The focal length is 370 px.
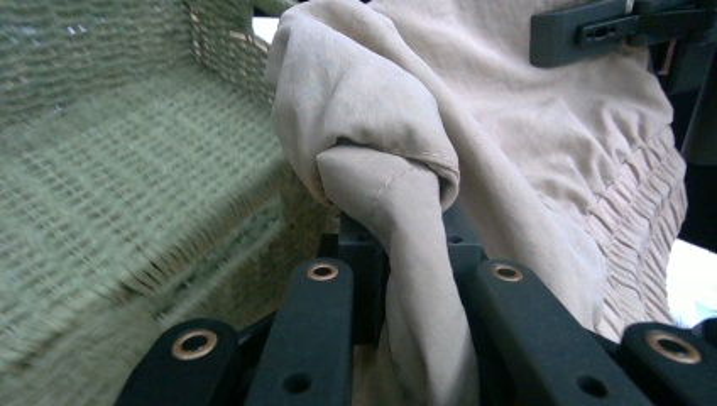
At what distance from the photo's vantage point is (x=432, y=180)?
84 millimetres

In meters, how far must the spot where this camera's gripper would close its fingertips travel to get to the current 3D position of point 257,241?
0.18

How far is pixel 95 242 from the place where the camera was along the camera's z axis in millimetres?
247

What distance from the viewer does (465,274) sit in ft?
0.27

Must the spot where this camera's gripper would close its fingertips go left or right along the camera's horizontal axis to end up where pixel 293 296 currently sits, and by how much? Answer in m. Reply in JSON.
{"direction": "left", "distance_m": 0.022}

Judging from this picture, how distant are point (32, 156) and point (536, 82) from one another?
1.170ft

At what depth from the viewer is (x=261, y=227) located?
0.28m

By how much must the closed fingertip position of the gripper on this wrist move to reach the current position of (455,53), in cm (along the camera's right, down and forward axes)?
(3.6, -7.8, 5.9)

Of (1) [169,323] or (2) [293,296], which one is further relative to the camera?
(1) [169,323]

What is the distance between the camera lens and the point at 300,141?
0.317 ft

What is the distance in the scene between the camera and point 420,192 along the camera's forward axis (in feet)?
0.26

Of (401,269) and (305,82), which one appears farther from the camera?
(305,82)

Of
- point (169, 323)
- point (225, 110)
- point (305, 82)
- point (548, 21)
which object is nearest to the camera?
point (305, 82)

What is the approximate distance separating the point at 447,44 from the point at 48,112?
33.3 centimetres

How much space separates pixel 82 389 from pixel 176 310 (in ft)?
0.19

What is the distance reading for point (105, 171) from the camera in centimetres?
28.6

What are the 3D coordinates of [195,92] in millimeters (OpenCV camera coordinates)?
(-167, -113, 373)

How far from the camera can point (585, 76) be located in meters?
0.19

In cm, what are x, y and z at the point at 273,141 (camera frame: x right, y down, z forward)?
(-8.2, -5.9, 35.0)

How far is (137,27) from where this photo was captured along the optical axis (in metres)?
0.34

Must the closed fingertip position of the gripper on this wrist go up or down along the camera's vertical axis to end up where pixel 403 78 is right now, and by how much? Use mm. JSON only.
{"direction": "up", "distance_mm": 40}

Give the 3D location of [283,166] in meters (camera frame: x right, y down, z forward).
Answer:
(-0.068, -0.033, 0.331)

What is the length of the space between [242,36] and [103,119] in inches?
5.69

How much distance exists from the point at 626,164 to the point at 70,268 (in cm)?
32.6

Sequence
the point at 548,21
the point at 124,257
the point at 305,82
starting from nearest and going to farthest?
the point at 305,82
the point at 548,21
the point at 124,257

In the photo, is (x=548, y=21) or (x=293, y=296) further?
(x=548, y=21)

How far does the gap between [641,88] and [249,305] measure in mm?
258
